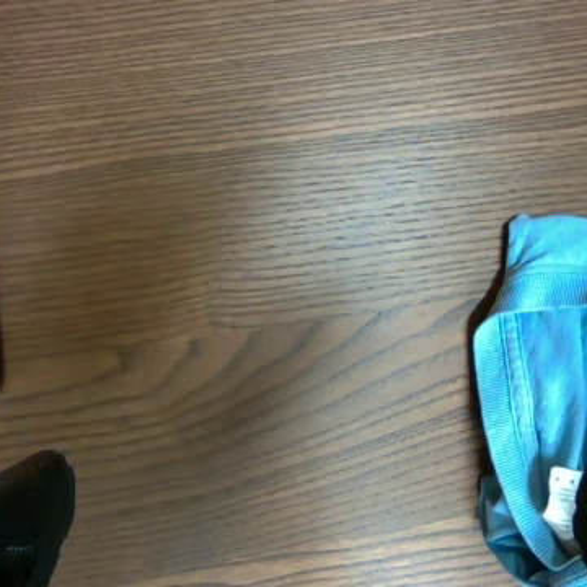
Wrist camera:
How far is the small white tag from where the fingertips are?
about 197 millimeters
